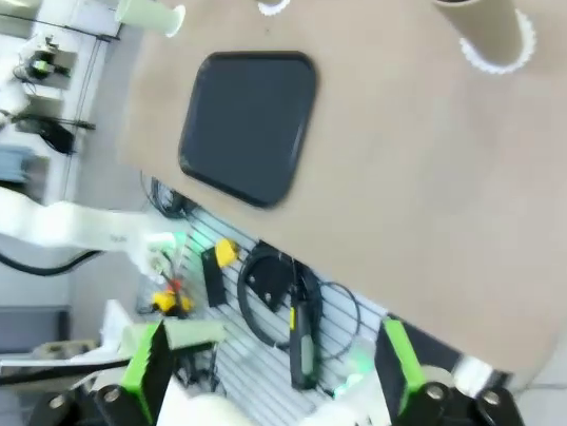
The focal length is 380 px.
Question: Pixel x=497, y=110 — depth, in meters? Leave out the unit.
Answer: 0.385

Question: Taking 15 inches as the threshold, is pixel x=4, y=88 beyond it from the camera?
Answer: yes

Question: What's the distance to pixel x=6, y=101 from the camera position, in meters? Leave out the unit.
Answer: 0.925

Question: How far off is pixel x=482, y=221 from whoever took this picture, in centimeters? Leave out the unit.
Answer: 39.6

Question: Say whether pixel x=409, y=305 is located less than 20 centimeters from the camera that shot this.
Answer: no

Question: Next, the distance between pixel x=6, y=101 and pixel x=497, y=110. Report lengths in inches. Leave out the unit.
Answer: 49.0

